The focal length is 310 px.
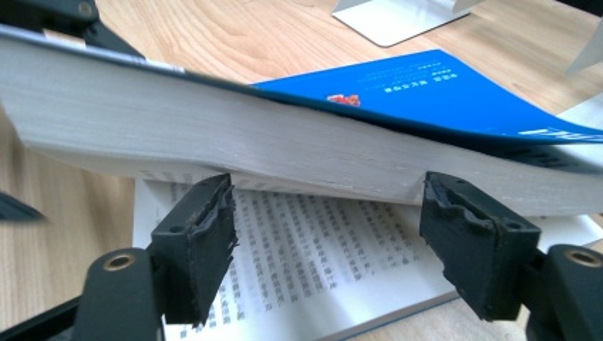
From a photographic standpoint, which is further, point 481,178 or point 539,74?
point 539,74

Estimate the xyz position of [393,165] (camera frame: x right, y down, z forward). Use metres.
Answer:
(0.031, -0.002, 0.104)

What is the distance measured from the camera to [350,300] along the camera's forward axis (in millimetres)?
158

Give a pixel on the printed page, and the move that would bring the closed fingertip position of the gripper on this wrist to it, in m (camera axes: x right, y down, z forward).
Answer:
(306, 235), offset (-0.006, 0.031, 0.069)

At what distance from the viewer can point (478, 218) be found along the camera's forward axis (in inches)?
2.90

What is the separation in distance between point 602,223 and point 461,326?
11.5 cm

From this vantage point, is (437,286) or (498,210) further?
(437,286)

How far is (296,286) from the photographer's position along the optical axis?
0.164 m

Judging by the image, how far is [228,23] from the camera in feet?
1.108

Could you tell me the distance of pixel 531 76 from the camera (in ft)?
0.896

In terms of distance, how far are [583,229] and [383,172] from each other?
157 mm

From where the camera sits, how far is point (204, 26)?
1.097 ft

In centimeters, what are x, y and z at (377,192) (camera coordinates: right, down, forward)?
(2.7, 0.8, 11.0)

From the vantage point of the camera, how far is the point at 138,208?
7.58 inches

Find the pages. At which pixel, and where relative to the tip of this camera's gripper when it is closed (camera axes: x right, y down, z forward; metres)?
(327, 213), offset (0.007, 0.020, 0.076)

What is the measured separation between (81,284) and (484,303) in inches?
7.43

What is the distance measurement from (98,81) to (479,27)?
0.363m

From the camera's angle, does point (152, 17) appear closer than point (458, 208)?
No

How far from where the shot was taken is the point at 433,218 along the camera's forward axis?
0.297 ft
